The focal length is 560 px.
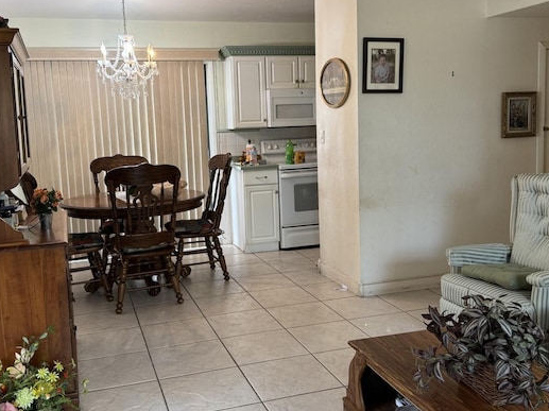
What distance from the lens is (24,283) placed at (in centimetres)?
250

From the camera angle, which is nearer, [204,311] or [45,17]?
[204,311]

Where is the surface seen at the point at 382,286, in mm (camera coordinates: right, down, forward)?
(823, 613, 4301)

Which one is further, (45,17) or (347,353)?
(45,17)

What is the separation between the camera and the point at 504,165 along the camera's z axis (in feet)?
14.9

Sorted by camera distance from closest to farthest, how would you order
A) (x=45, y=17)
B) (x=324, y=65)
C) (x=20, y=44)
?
(x=20, y=44)
(x=324, y=65)
(x=45, y=17)

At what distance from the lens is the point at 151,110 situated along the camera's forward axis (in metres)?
6.04

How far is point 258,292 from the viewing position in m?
4.50

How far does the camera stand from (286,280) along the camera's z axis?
4805 mm

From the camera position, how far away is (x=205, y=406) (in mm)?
2672

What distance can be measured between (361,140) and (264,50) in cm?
236

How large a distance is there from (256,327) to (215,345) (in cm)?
38

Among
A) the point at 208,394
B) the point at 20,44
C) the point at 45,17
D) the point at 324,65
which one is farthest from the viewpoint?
the point at 45,17

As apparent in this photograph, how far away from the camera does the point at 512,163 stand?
4551 millimetres

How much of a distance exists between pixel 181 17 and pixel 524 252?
4132 millimetres

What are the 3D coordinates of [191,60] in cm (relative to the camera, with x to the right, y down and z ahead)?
(-90, -158, 603)

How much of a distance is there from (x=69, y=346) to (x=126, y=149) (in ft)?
12.1

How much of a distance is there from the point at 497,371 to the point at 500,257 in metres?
1.88

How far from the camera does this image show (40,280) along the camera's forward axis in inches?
99.4

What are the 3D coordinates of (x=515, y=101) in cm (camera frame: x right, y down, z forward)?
(191, -83, 447)

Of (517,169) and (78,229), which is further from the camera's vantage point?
(78,229)

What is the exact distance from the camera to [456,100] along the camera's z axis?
170 inches

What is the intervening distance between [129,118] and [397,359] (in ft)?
14.9
